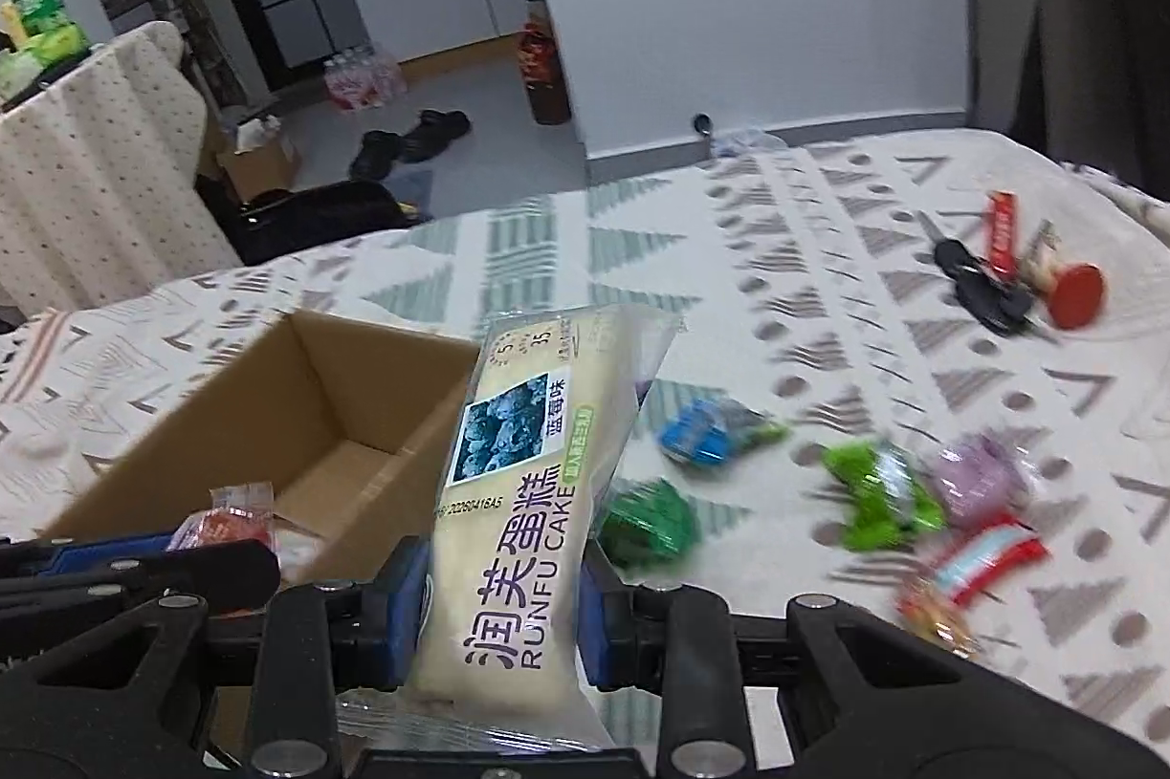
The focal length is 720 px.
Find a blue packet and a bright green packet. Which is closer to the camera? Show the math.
Blue packet: at (706, 431), depth ~ 32.6 cm
Bright green packet: at (878, 498), depth ~ 27.5 cm
Comparison: 27.5 < 32.6
Answer: bright green packet
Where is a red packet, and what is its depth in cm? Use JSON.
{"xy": [979, 560], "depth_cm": 24.2}
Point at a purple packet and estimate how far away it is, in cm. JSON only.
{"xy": [983, 479], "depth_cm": 26.2}
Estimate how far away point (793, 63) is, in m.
1.32
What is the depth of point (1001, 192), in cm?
39.6
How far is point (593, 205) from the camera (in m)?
0.57
